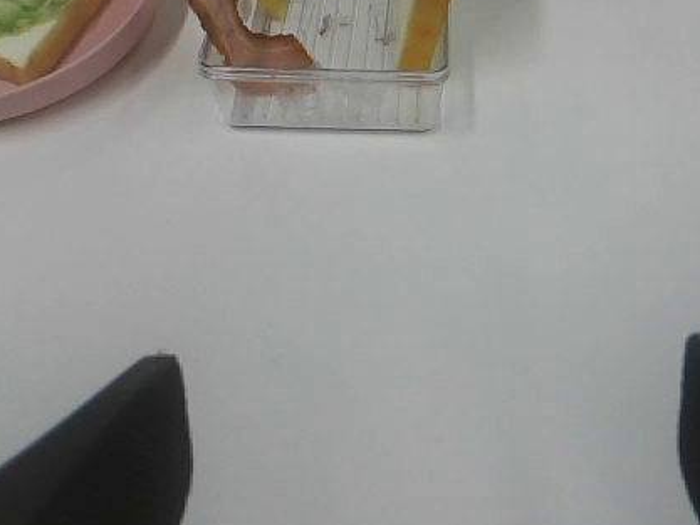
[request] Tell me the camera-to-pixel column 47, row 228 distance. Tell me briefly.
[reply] Looking through the camera, pixel column 47, row 228 is about 445 mm away.
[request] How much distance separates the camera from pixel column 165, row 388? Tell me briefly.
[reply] The range from the camera to pixel column 165, row 388 is 112 mm.
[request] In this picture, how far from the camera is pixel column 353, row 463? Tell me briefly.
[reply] The range from the camera to pixel column 353, row 463 is 362 mm.
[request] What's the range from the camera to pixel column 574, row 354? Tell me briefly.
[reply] Pixel column 574, row 354 sits 382 mm from the camera.
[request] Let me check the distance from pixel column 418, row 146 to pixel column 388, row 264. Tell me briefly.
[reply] Going straight from pixel column 418, row 146 to pixel column 388, row 264 covers 81 mm.
